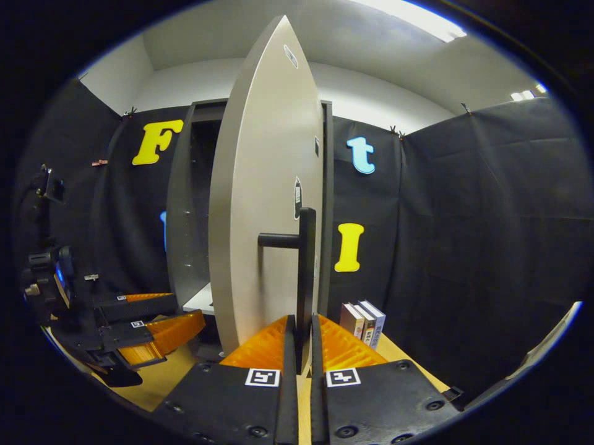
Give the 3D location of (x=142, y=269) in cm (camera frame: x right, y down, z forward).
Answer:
(-73.3, 24.2, 71.1)

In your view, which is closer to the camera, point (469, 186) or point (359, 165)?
point (469, 186)

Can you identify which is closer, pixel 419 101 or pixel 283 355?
pixel 283 355

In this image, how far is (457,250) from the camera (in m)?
0.693

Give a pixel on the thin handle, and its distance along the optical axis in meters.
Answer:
[305,266], 0.124 meters

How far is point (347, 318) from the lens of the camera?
1.899 feet

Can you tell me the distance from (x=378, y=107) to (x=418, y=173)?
772mm

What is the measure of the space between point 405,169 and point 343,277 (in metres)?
0.828

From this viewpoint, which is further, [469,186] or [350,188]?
[350,188]

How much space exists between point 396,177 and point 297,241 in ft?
3.758

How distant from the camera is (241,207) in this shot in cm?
10.7

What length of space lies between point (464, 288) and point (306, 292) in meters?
0.930

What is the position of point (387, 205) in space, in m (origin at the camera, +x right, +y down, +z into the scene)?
(0.510, -0.112, 1.040)

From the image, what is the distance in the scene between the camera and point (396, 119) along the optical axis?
1.258 meters

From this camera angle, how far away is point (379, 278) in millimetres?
1025

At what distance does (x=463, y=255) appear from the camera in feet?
2.143

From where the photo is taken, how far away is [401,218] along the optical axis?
1.045 meters

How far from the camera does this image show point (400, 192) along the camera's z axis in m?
1.072
